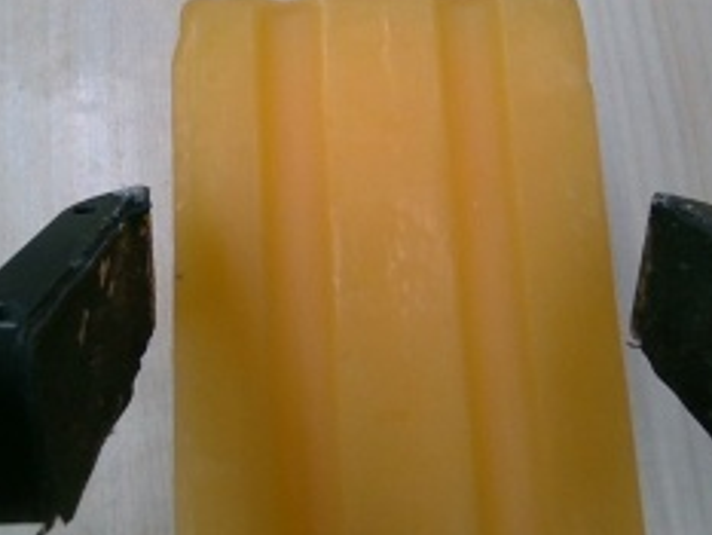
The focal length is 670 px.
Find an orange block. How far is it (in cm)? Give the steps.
Location: (398, 353)
Edges: (177, 274), (611, 261)
Apparent size = sqrt((611 - 177)^2 + (274 - 261)^2) = 434 px
Physical size: about 7.0 cm
Distance = focal length * physical size / apparent size = 670 * 7.0 / 434 = 10.8 cm
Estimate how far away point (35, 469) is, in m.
0.067
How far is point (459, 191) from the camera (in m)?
0.109
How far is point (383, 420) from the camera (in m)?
0.102
